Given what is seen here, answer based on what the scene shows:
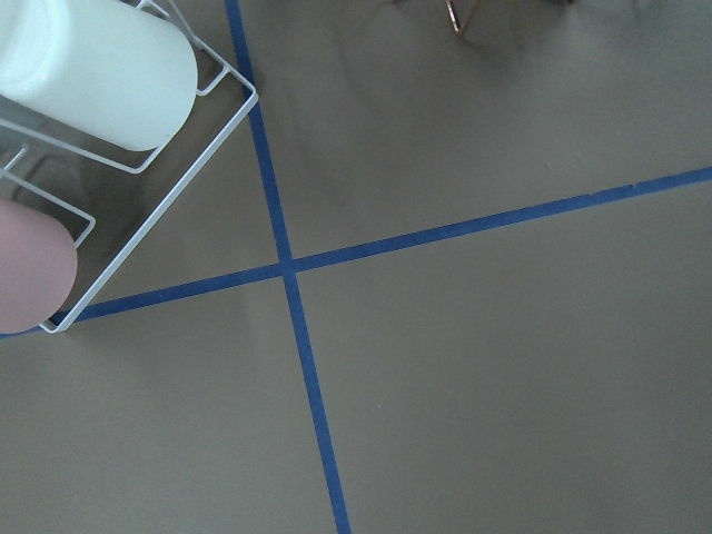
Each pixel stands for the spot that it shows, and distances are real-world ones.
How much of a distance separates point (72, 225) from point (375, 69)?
249 millimetres

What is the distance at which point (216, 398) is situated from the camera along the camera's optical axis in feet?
1.25

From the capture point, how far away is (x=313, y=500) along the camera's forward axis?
381 millimetres

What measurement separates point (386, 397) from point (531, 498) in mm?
132

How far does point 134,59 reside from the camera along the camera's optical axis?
0.828 feet

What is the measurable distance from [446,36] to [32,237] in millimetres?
307

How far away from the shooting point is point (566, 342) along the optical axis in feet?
1.26

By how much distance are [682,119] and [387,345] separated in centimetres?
27.8

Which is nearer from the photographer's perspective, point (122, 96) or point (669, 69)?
point (122, 96)

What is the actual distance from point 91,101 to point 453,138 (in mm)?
241

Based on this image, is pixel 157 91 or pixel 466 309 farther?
pixel 466 309

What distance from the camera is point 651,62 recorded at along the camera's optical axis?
386 millimetres

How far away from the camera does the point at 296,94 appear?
1.251 ft

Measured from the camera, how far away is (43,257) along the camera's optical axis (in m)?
0.29

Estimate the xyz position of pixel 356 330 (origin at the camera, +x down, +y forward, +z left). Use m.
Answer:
(0.045, 0.382, 0.000)

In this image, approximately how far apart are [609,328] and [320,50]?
11.70 inches

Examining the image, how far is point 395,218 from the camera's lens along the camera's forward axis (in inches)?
15.07

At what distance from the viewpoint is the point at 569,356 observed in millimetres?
385

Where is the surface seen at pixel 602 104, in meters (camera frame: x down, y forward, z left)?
(-0.124, 0.386, -0.183)

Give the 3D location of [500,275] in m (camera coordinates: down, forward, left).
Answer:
(0.004, 0.384, -0.106)

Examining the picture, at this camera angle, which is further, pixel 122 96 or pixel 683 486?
pixel 683 486
